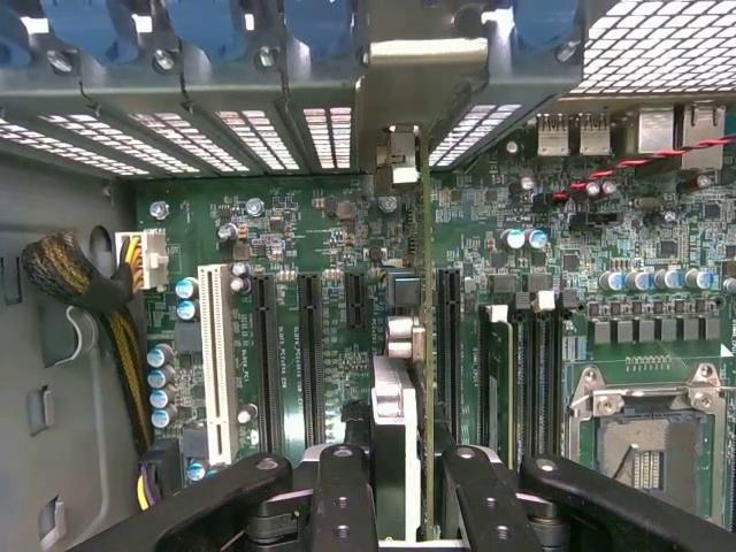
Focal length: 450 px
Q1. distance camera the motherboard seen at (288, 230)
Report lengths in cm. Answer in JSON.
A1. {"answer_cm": 20.2}

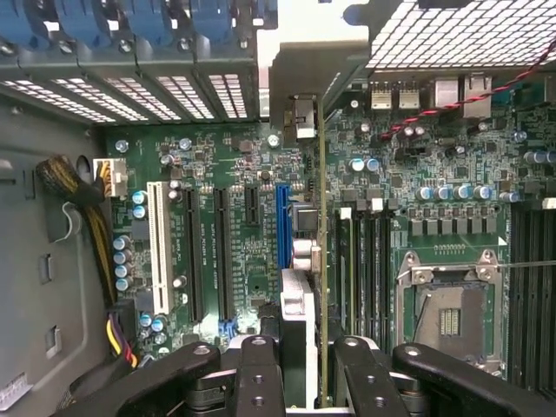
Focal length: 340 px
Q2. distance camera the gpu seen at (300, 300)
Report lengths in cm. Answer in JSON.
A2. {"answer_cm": 12.4}

